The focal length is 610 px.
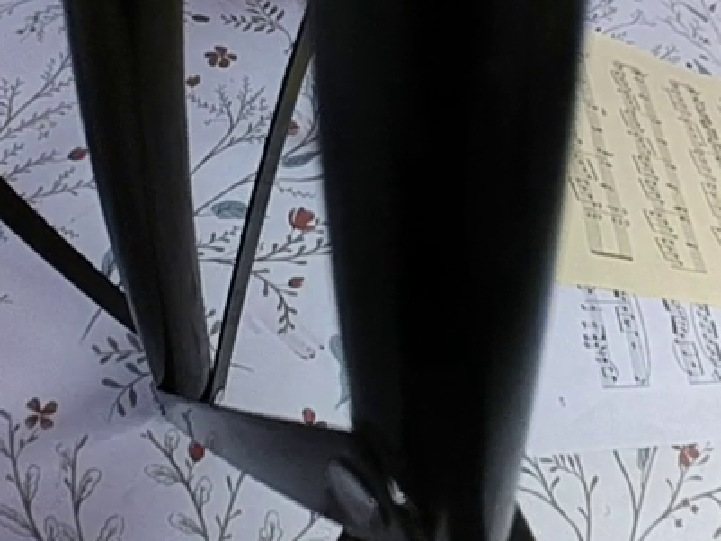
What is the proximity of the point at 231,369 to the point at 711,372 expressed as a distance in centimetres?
20.6

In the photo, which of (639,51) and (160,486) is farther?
(639,51)

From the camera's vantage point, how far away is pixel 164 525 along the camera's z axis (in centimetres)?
17.8

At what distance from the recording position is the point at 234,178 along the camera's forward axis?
0.846 feet

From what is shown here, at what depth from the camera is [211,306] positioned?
223mm

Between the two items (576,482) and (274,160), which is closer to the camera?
(576,482)

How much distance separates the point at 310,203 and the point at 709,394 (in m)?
0.20

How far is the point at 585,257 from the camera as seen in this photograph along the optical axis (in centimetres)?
26.8

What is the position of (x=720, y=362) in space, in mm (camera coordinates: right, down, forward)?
(165, 46, 250)

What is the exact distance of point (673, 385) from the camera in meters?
0.24

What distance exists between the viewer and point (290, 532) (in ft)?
0.61

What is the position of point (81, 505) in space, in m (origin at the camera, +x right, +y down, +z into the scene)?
(-0.091, 0.077, 0.176)

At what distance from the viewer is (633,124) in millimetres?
333

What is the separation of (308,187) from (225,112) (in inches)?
2.28

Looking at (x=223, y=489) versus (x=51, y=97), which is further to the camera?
(x=51, y=97)

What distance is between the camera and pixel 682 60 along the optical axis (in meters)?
0.40

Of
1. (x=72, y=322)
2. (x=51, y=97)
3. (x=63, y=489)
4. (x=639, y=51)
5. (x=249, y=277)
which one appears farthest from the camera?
(x=639, y=51)

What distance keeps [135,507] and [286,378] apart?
0.07 meters

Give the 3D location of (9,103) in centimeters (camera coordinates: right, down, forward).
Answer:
(-17.1, -7.5, 25.6)

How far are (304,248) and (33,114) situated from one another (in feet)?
0.48

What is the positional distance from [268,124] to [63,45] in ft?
0.41

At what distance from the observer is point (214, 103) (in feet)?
0.92

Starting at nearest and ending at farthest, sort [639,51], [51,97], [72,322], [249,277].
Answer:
[72,322], [249,277], [51,97], [639,51]
